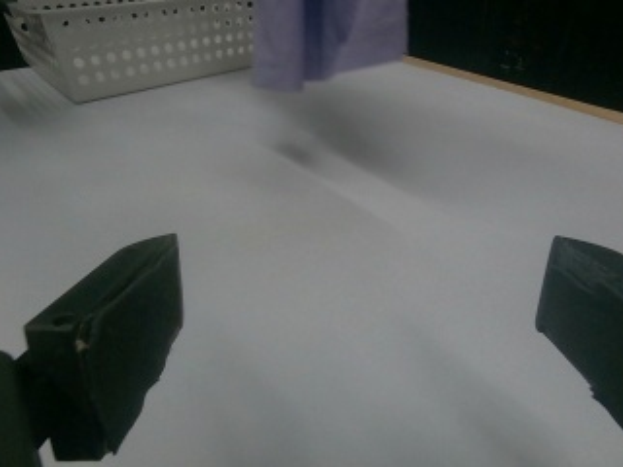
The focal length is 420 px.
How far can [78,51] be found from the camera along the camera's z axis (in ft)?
1.265

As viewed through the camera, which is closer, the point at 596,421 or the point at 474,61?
the point at 596,421

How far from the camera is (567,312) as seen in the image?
0.080m

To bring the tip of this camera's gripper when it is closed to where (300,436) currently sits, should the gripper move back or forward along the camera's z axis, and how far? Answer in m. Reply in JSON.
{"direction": "forward", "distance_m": 0.043}

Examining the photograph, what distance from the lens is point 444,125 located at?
1.265ft

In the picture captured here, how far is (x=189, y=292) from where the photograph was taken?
8.44 inches

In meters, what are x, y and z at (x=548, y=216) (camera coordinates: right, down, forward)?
(0.153, -0.011, 0.270)

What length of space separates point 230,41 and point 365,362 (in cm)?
42.2

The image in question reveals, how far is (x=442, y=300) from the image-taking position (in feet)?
0.690

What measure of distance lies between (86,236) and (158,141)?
12.7cm

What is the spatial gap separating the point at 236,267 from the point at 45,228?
124 millimetres

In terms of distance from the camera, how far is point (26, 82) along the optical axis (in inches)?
18.21

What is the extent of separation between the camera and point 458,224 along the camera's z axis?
0.862 feet

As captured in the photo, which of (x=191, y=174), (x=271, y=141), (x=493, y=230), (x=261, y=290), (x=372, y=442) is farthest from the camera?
(x=271, y=141)

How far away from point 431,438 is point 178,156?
26.6 centimetres

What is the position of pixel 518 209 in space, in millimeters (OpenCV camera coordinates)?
(137, -16, 277)

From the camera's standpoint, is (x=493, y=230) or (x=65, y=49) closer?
(x=493, y=230)

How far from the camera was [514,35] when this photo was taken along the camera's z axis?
1618mm

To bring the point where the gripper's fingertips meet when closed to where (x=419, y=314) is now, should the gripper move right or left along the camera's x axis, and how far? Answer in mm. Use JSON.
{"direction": "right", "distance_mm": 42}

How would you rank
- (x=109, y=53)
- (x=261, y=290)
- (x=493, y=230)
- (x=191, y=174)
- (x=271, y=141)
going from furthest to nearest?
1. (x=109, y=53)
2. (x=271, y=141)
3. (x=191, y=174)
4. (x=493, y=230)
5. (x=261, y=290)

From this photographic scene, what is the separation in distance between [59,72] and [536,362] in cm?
44.9

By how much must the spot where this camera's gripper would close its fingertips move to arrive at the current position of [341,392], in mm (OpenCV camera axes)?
(2, 58, 58)

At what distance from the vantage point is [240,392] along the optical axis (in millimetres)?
170

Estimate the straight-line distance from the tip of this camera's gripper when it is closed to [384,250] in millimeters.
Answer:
134

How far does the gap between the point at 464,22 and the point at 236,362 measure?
1642mm

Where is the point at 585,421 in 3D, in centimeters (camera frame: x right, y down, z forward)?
(10.5, 7.2, 16.0)

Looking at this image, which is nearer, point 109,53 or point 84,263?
point 84,263
